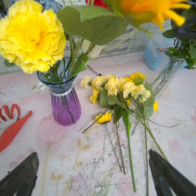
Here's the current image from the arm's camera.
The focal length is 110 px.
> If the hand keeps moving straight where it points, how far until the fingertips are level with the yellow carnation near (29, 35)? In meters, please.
0.082
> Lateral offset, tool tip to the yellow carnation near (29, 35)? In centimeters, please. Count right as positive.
-7.4
